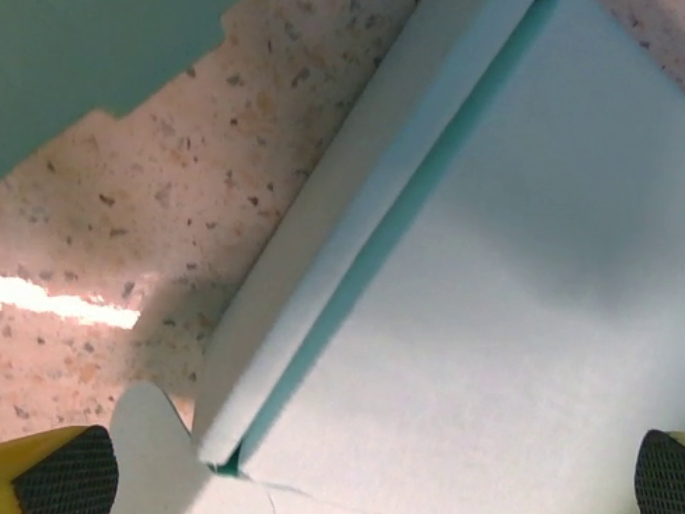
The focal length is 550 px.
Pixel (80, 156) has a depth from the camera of 11 cm.
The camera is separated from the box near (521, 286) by 10 cm.
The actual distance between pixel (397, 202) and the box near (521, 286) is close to 3 cm.
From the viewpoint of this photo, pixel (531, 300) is 11 cm away.
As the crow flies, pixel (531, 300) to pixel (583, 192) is 2 cm.
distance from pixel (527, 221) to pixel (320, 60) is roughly 6 cm
